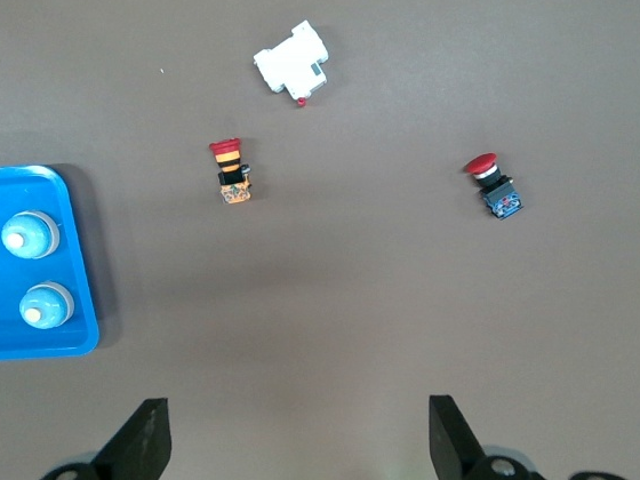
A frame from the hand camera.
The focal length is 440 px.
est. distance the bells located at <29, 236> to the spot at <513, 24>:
647 mm
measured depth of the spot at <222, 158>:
539 mm
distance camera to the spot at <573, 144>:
543 mm
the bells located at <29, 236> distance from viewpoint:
562 mm
